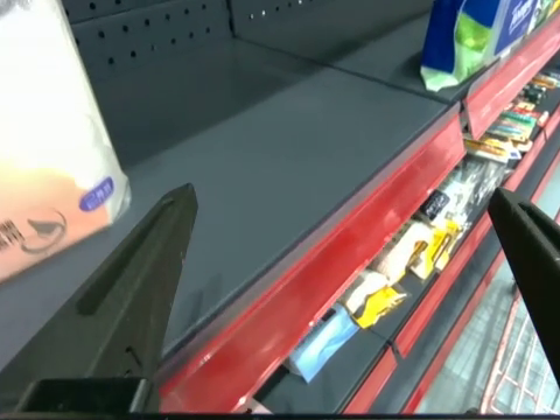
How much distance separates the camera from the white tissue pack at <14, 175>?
Approximately 0.197 m.
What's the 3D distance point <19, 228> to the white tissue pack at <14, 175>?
Approximately 0.031 m.
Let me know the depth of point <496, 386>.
Approximately 0.980 m.
